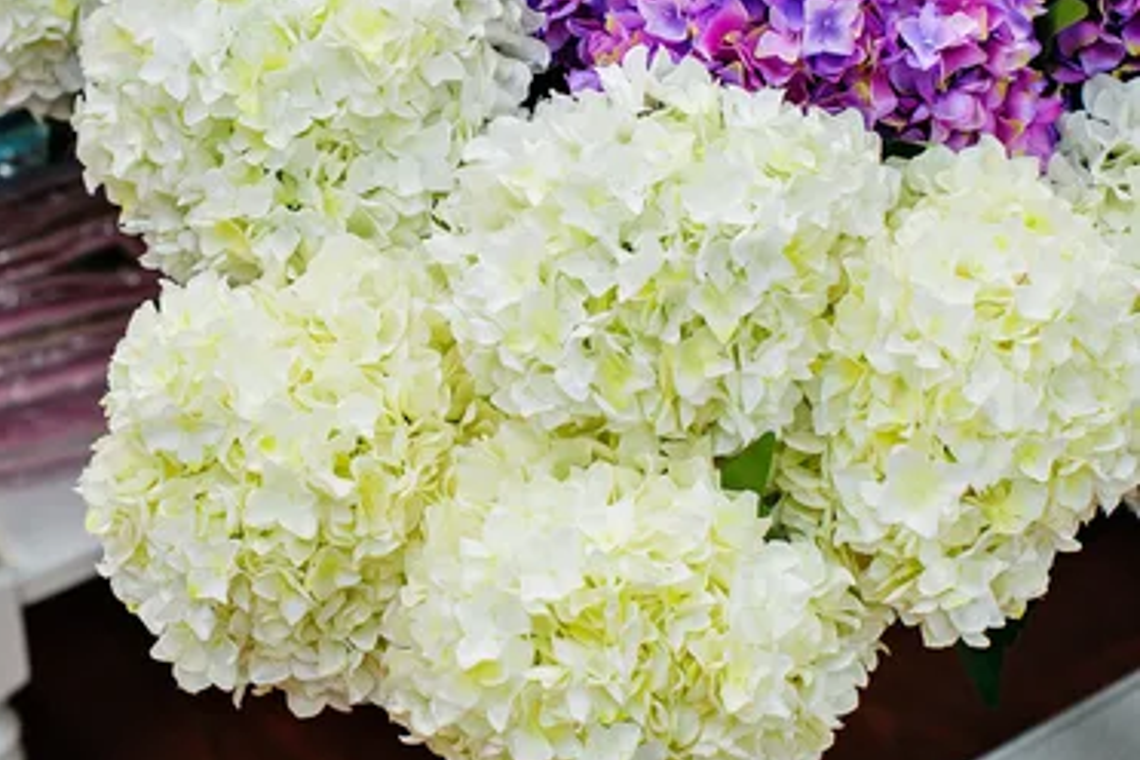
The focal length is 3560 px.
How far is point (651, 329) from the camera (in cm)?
137.4
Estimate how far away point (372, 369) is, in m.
1.40
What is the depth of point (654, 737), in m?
1.36
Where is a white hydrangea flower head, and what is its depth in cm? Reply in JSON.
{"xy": [620, 645], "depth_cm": 134.4}
